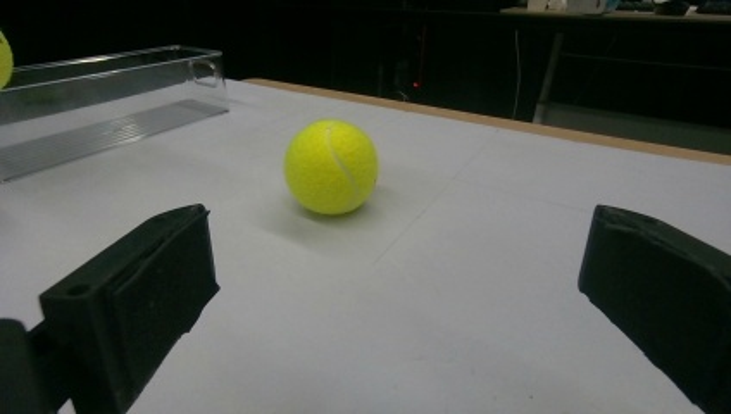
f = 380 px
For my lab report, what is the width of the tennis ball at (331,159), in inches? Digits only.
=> 2.4
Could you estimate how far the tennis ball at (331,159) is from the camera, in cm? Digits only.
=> 23.3
